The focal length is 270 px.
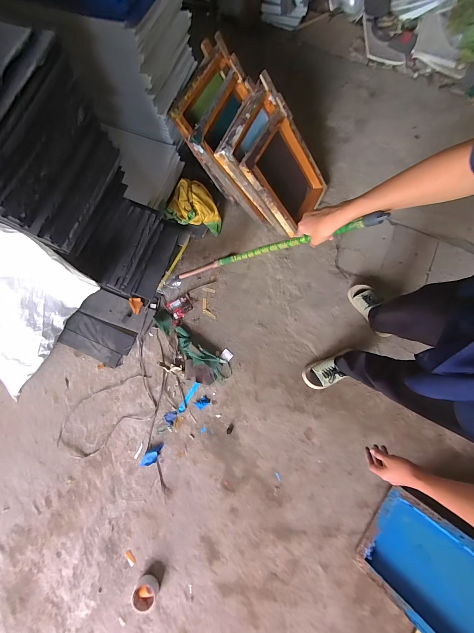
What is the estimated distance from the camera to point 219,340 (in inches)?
45.91

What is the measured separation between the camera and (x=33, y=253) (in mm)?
823

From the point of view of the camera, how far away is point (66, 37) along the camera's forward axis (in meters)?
0.779

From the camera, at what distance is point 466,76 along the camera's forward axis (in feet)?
4.828

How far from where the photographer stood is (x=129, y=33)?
0.703m

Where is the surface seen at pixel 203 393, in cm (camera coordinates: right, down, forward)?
(-13.5, 31.3, 111.9)

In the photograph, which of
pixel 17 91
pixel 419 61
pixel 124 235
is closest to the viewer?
pixel 17 91

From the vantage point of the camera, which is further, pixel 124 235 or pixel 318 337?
pixel 318 337

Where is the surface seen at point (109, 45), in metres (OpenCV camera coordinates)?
(-0.355, -0.757, 0.756)

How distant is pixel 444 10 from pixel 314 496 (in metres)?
2.498

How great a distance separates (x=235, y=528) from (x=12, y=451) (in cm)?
93.2

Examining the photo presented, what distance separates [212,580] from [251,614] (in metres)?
0.168

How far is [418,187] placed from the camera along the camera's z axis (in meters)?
0.381

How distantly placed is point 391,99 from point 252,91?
0.939m

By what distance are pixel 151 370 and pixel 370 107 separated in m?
1.727

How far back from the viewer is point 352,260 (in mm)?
1241

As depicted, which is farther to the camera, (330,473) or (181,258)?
(181,258)

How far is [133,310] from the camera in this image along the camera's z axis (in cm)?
118.5

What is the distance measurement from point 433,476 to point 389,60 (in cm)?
207.1

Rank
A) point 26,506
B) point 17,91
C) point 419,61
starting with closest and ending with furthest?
point 17,91
point 26,506
point 419,61

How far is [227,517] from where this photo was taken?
1033 mm

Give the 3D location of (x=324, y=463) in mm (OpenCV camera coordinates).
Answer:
(344, 574, 1071)

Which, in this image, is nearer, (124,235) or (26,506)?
(124,235)
